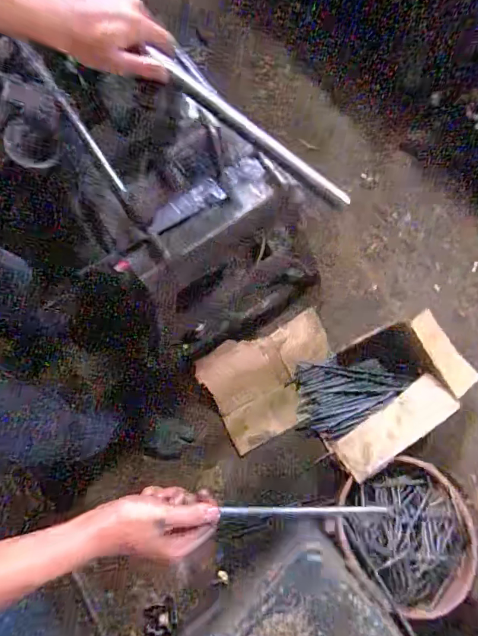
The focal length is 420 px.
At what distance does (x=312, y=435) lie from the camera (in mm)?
1174

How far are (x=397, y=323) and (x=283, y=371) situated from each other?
1.149ft

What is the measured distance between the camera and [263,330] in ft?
3.901

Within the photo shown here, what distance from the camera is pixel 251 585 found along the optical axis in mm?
844

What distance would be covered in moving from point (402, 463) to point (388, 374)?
22.7 centimetres

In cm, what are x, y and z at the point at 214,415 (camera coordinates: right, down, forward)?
(-6.6, 27.0, 119.5)

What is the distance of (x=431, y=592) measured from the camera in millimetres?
956

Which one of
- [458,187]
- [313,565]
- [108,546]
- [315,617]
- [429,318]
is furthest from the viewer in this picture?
[458,187]

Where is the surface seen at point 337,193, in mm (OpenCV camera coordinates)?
(95, -120, 387)

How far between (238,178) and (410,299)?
885 millimetres

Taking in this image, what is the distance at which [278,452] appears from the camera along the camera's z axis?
1.166 metres

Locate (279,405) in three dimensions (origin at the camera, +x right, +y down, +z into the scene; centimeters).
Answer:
(11.8, 24.8, 121.6)

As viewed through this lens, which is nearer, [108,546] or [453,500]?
[108,546]

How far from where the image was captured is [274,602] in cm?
80.8

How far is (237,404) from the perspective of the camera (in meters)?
1.229

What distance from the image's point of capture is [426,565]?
0.952m

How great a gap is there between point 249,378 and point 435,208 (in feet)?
2.581

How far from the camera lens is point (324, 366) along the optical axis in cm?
120.4

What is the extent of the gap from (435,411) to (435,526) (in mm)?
263

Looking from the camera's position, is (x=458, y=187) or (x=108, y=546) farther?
(x=458, y=187)

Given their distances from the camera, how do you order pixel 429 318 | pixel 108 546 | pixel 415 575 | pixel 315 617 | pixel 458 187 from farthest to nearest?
pixel 458 187
pixel 429 318
pixel 415 575
pixel 315 617
pixel 108 546

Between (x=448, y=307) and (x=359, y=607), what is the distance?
86.7 centimetres

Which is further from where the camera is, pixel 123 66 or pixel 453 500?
pixel 453 500
